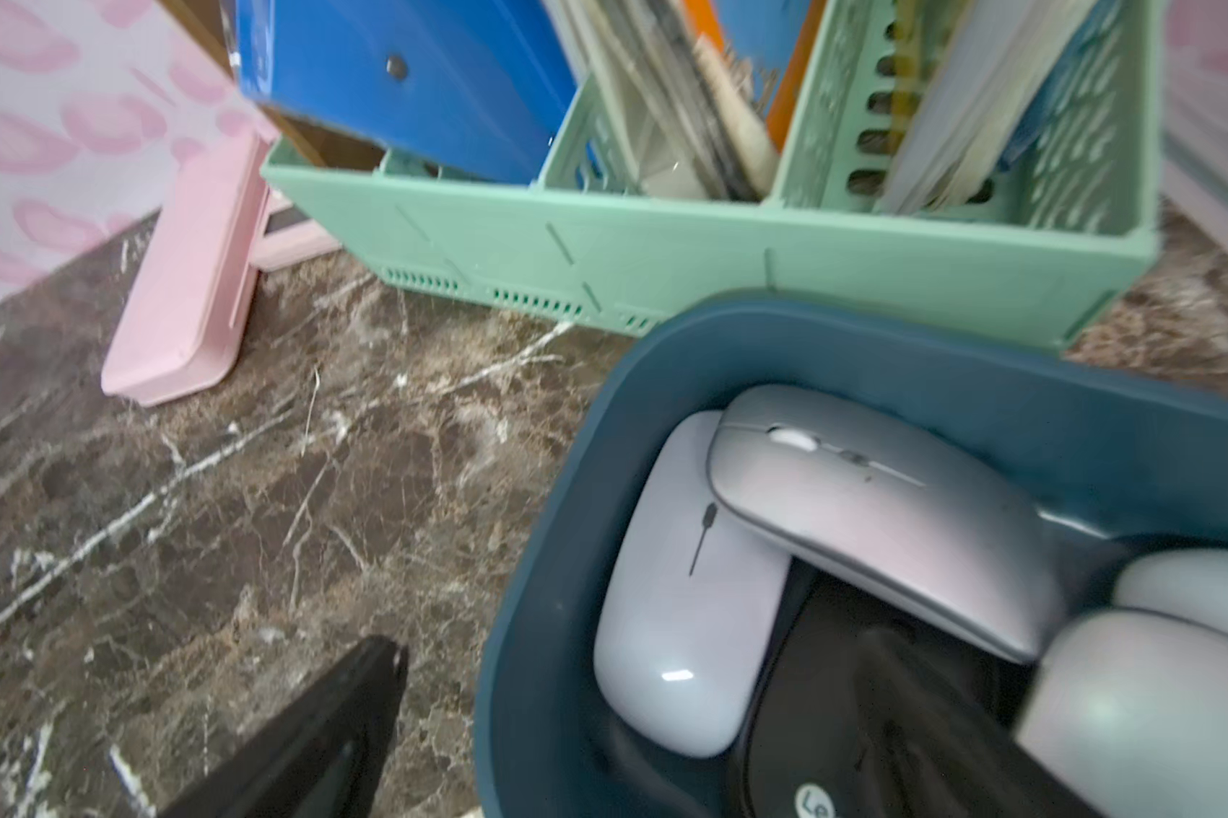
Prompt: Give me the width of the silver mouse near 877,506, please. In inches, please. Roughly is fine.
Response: 2 in

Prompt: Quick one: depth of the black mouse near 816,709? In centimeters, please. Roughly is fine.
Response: 15 cm

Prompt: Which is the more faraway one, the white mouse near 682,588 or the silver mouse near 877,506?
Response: The white mouse

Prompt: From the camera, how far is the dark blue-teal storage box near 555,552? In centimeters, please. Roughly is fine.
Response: 16 cm

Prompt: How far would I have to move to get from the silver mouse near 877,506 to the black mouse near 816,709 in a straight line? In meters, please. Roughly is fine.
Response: 0.06 m

